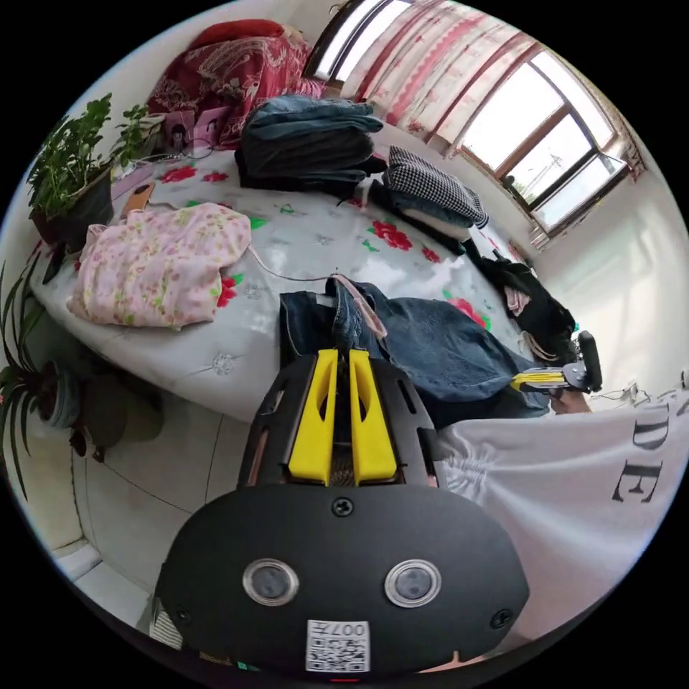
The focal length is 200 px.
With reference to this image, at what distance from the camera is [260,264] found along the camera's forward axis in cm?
41.6

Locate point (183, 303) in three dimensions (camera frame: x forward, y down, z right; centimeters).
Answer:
(26.9, -7.7, -27.6)

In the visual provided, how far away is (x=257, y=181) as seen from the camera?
0.499 metres

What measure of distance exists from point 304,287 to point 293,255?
0.105m

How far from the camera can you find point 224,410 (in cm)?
31.6

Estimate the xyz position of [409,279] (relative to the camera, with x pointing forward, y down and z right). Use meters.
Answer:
(0.599, -0.223, 0.199)

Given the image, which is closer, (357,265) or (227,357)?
(227,357)

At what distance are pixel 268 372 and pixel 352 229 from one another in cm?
52.9

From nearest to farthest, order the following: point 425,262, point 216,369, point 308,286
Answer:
point 216,369 < point 308,286 < point 425,262

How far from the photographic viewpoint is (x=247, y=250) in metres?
0.417

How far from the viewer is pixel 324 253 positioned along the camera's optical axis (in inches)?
19.76

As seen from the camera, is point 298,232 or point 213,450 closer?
point 298,232

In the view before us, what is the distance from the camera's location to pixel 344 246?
1.786ft

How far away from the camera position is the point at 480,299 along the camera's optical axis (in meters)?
0.761

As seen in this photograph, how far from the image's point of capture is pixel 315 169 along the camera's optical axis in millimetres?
534

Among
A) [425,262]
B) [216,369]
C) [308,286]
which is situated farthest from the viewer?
[425,262]

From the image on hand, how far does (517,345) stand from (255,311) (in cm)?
111.6

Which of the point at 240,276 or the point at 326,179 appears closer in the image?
the point at 240,276

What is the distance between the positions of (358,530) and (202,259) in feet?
1.367

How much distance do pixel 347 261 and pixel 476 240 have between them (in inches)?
46.46

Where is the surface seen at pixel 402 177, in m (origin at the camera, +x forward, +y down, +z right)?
(0.565, -0.634, 0.208)

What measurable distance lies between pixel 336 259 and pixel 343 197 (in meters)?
0.379

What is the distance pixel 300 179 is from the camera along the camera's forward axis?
0.559 metres
